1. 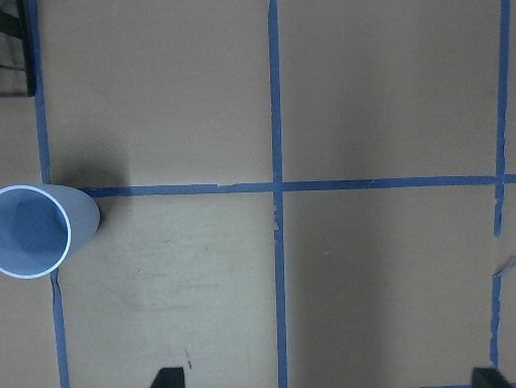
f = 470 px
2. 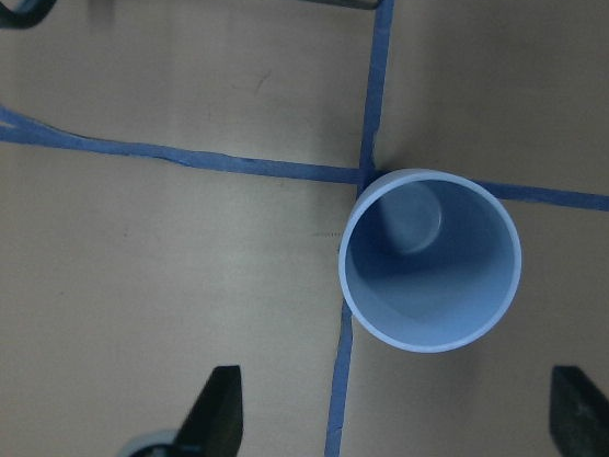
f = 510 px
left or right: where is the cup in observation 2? right
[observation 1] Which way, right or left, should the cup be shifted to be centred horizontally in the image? right
